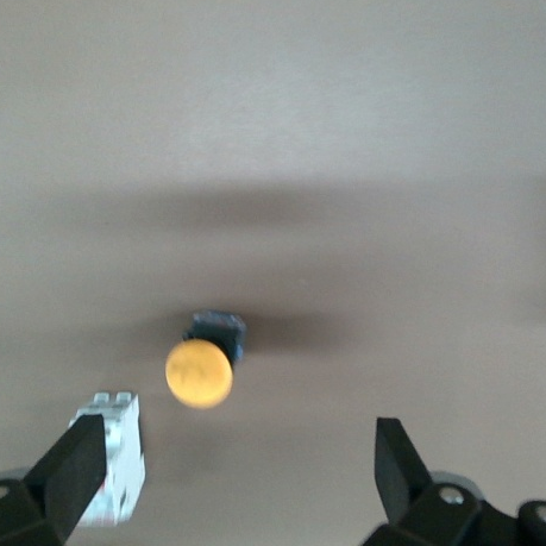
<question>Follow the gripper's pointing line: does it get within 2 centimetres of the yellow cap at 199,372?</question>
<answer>No.</answer>
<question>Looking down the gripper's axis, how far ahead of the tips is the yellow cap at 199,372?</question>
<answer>10.2 centimetres more.</answer>
